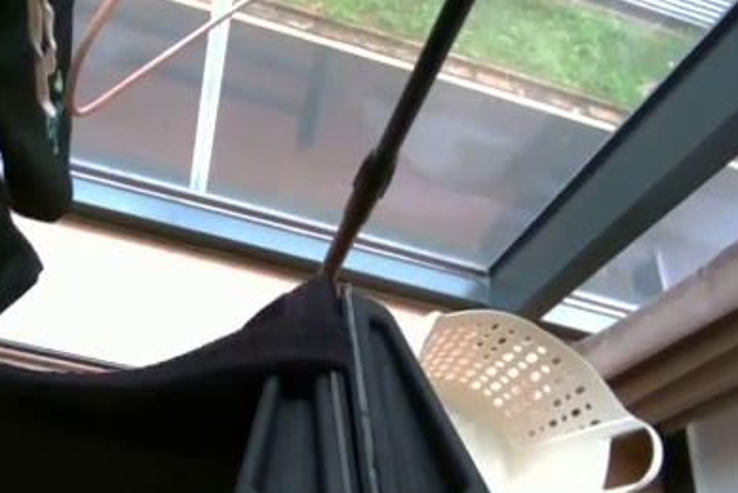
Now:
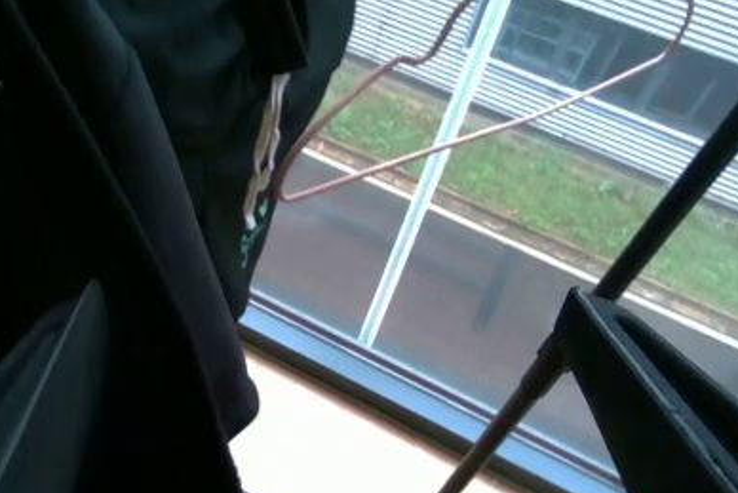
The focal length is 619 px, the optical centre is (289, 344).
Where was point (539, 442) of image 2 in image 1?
[384, 242]
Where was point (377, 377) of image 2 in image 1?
[218, 221]
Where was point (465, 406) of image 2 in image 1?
[307, 229]
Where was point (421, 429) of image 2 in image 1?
[277, 256]
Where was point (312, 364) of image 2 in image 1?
[158, 217]
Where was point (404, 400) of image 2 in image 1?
[256, 232]
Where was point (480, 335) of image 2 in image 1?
[314, 154]
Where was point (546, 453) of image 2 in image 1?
[392, 251]
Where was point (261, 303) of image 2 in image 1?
[88, 164]
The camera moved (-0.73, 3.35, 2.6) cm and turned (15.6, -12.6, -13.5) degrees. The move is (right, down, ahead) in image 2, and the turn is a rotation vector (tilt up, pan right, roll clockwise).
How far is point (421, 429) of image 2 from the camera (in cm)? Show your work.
In image 1: (277, 256)
Lens distortion: small
Corrected for the turn = (277, 256) rotated by (-15.6, 12.6, 13.5) degrees = (416, 441)
Parallax in y = 441 - 429 = 12 px
Pixels from centre = 441 - 344 = 97 px
Depth = (focal length * move down - pixels from centre * move ahead) / parallax = (619 * 3.35 - 97 * 2.6) / 12 = (2073.65 - 252.2) / 12 = 1821.45 / 12 = 151.8 cm
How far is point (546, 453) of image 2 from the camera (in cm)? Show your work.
In image 1: (392, 251)
Lens distortion: small
Corrected for the turn = (392, 251) rotated by (-15.6, 12.6, 13.5) degrees = (540, 465)
Parallax in y = 465 - 453 = 12 px
Pixels from centre = 465 - 344 = 121 px
Depth = (focal length * move down - pixels from centre * move ahead) / parallax = (619 * 3.35 - 121 * 2.6) / 12 = (2073.65 - 314.6) / 12 = 1759.05 / 12 = 146.6 cm
